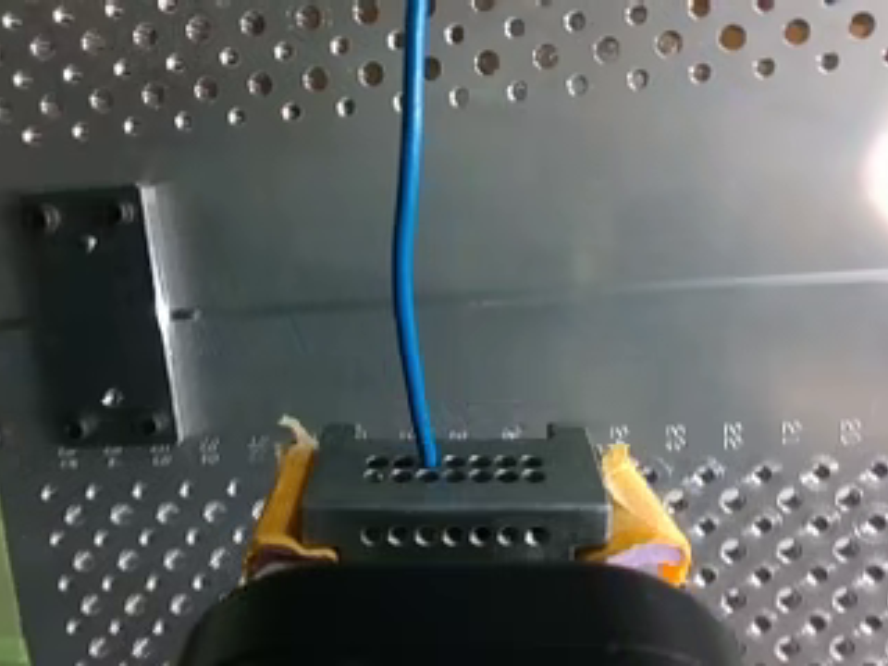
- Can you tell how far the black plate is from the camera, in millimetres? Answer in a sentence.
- The distance between the lens and the black plate is 321 mm.
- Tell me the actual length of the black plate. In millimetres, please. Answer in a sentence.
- Lengthwise, the black plate comes in at around 97 mm.
